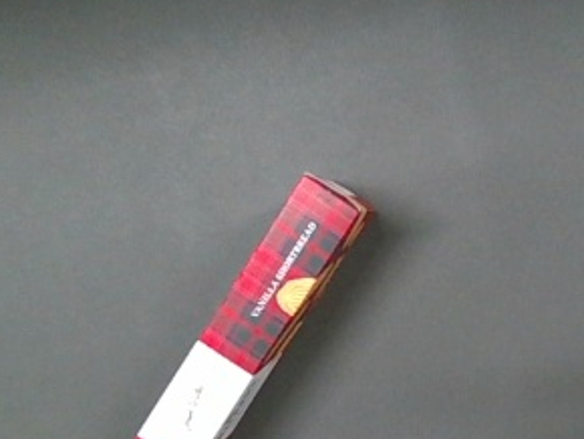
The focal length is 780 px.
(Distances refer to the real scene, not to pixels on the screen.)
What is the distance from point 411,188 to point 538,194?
0.09 metres

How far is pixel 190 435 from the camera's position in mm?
479

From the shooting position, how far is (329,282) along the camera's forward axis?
0.56 m

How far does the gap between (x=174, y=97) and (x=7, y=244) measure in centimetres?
16.1

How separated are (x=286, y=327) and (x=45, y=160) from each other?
8.84 inches

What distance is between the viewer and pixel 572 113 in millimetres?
525

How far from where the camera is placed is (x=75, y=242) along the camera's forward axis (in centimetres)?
58.7

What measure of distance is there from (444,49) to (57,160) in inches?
11.01

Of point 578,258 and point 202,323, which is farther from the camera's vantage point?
point 202,323

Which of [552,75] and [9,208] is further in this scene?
[9,208]

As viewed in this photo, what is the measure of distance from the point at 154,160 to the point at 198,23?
0.10 meters

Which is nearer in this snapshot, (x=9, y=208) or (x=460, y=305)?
(x=460, y=305)

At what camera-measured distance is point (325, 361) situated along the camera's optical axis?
557mm

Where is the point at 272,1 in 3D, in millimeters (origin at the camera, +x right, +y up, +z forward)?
(-10, 145, 559)

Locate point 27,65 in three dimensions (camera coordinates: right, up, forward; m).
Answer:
(-0.178, 0.103, 0.591)

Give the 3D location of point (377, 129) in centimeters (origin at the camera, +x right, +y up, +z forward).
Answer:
(6.0, 6.1, 54.9)

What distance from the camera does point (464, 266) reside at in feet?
1.77

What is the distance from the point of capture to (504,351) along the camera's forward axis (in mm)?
535

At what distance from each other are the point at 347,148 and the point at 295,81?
57 mm

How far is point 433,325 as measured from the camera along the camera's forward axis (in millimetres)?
543

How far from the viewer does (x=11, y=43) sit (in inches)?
23.33
